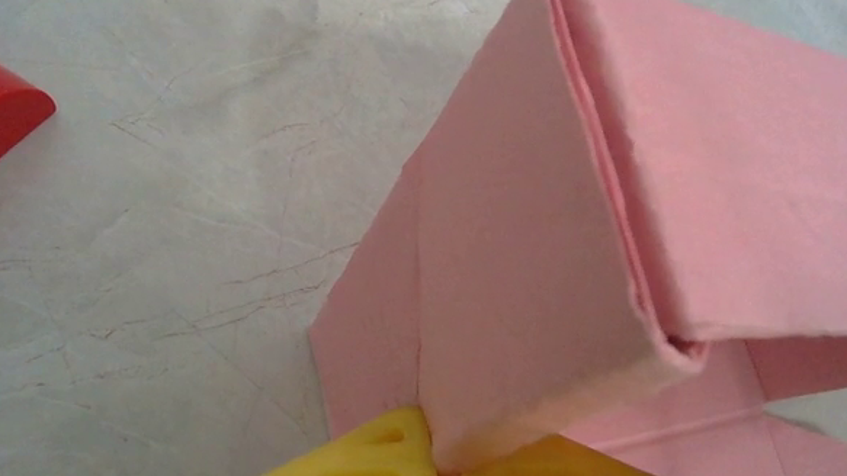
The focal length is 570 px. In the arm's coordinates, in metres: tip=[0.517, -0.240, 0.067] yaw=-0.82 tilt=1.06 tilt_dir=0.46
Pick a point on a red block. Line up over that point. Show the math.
Red block: at (18, 106)
Going straight down, the gripper lands at: (445, 440)
Error right in the image ≈ -0.081 m
Error up in the image ≈ 0.061 m
Image right, in the arm's axes = (cos(yaw), sin(yaw)) = (cos(-0.82), sin(-0.82)) = (0.682, -0.731)
Image up, in the arm's axes = (-sin(yaw), cos(yaw)) = (0.731, 0.682)
Move = error right × image right + error up × image up = -0.081 × (0.682, -0.731) + 0.061 × (0.731, 0.682) = (-0.011, 0.101) m
Goal = tip + move = (0.517, -0.240) + (-0.011, 0.101) = (0.506, -0.139) m
Length of the move = √((-0.011)² + 0.101²) = 0.102 m
Already lined up (within 0.02 m)? 0.102 ≥ 0.02, so no
